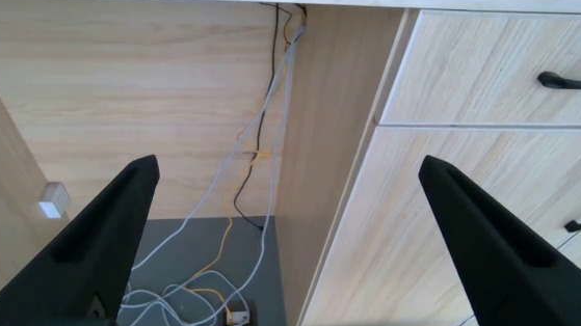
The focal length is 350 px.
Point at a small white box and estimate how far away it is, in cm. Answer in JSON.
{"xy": [54, 199], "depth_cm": 103.5}
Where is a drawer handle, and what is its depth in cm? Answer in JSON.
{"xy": [569, 82], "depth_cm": 35.6}
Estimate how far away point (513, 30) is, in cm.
32.2
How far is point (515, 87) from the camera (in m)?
0.369
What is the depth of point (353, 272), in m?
0.651
